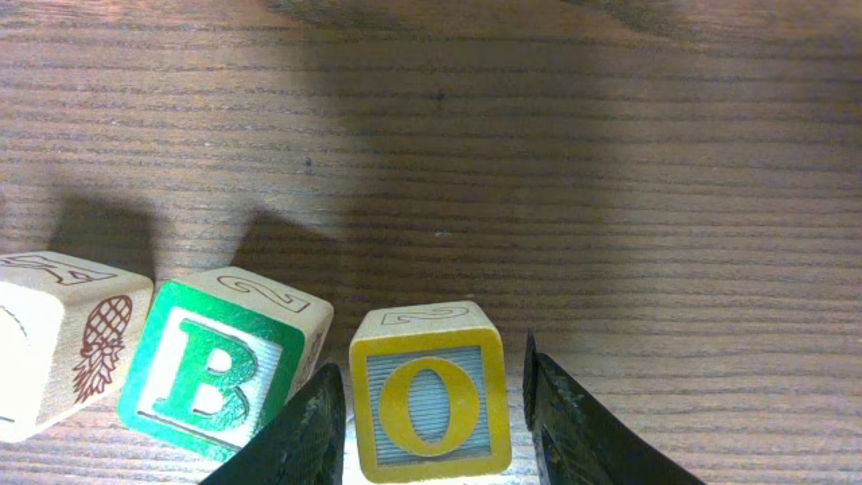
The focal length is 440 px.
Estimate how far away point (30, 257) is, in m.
0.101
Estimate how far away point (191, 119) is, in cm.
11.1
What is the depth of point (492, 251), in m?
0.114
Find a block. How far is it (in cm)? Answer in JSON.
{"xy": [426, 348], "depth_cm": 8.3}
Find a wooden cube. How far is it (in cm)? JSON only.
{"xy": [235, 332], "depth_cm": 8.3}
